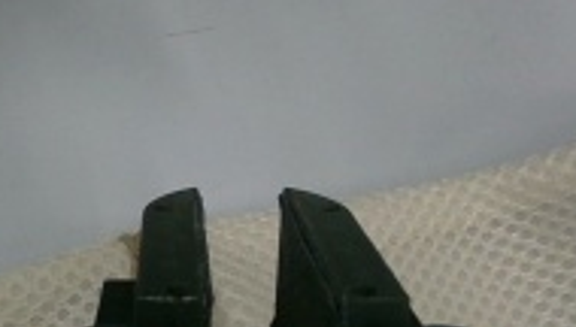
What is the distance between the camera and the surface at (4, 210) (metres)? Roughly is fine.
Somewhere near 0.16 metres.

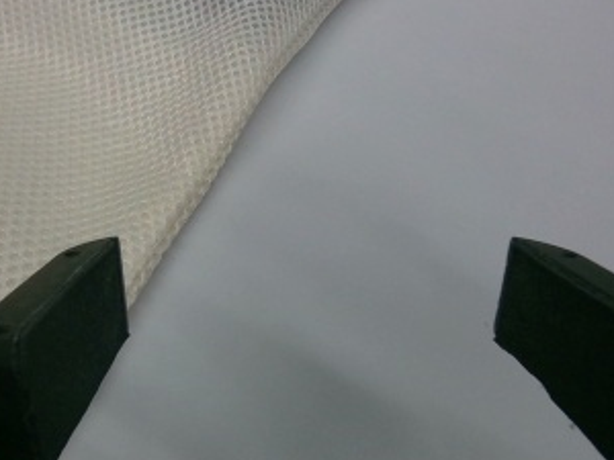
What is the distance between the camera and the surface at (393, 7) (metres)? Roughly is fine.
Somewhere near 0.25 metres.

